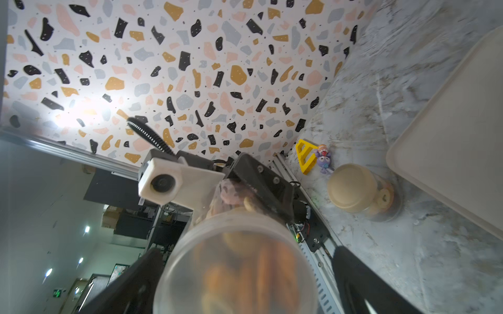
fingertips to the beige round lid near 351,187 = 28 centimetres
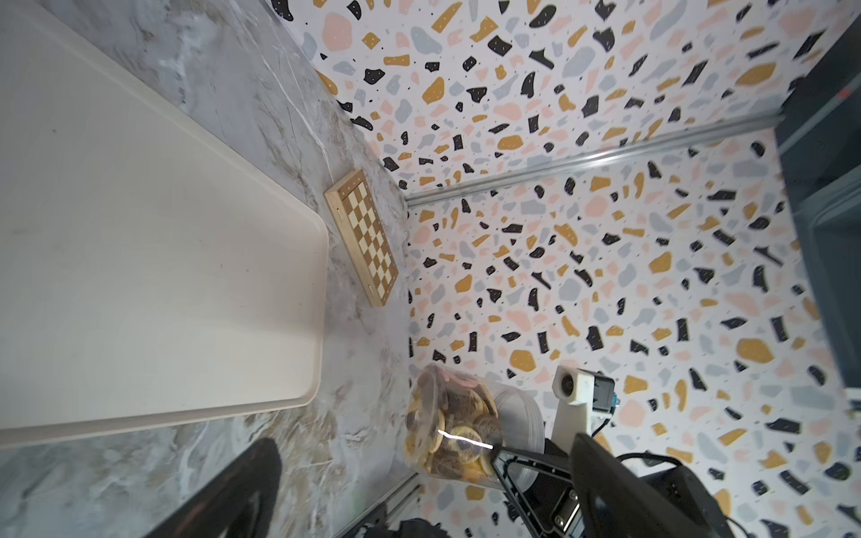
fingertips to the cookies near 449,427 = 15 centimetres
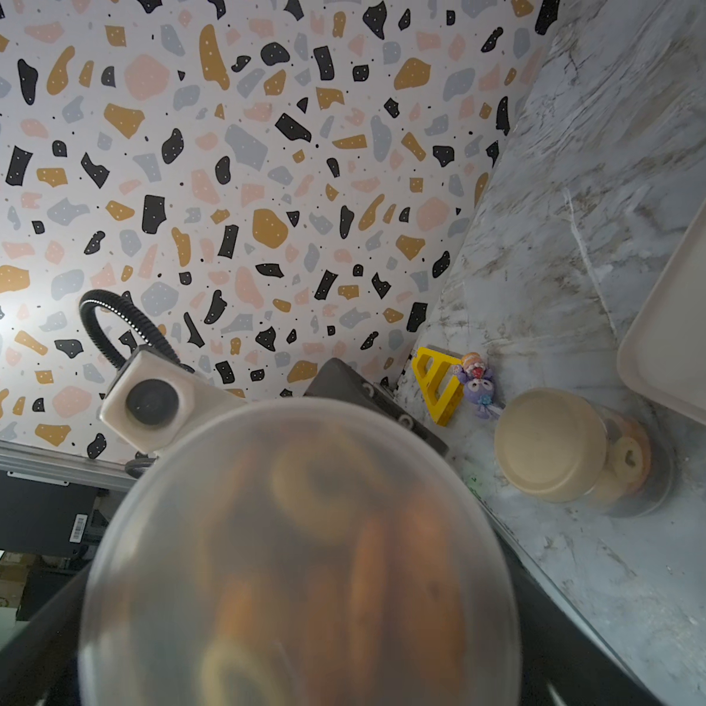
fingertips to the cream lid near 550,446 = 28 centimetres
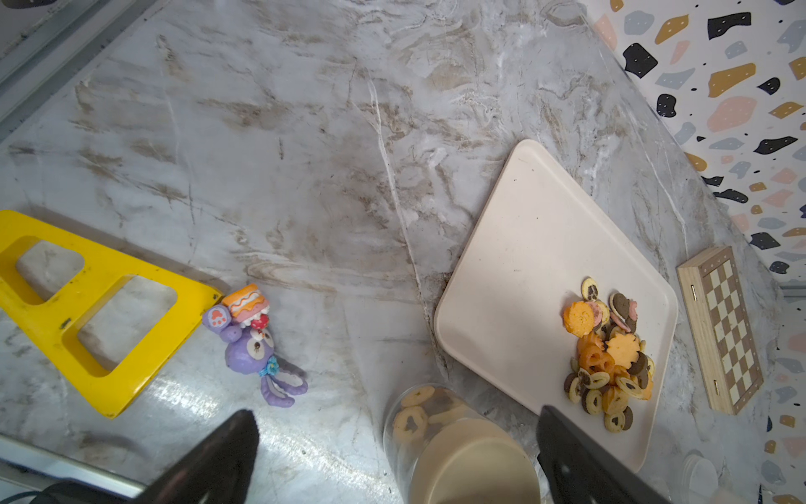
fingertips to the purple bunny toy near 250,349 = 15 centimetres
